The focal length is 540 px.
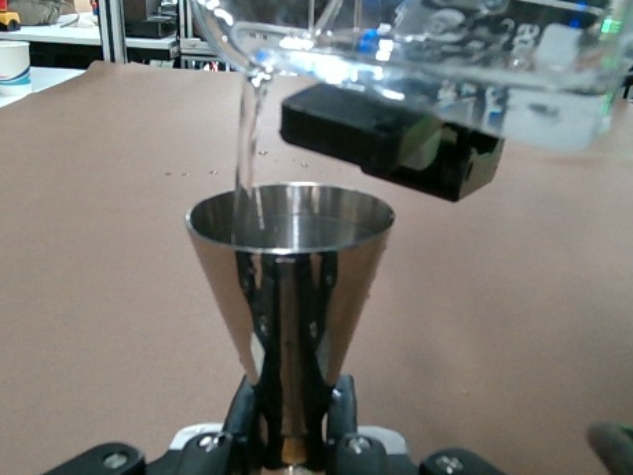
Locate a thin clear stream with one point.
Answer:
[248, 149]

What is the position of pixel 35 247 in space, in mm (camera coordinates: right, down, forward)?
(-222, 8, 424)

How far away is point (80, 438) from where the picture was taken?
25.7cm

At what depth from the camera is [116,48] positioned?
1.16 meters

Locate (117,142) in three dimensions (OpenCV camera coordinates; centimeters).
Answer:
(-25.3, -12.1, 67.9)

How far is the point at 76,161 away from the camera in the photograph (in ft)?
1.99

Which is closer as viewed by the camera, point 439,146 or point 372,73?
point 372,73

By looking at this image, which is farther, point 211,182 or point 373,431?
point 211,182

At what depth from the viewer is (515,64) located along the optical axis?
0.12 meters

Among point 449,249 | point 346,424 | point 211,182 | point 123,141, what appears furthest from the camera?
point 123,141

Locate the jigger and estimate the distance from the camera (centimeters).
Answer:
(289, 285), 10.5 centimeters

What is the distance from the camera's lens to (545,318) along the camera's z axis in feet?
1.22

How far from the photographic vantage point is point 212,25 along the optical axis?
14.6 cm

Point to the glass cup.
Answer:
(436, 10)

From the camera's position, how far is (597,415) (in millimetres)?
288

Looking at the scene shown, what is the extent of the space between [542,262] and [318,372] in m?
0.38

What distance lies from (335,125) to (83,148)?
1.897 ft

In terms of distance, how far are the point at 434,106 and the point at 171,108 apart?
2.628 ft

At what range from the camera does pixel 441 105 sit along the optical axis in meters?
0.13

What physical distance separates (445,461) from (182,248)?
0.35m
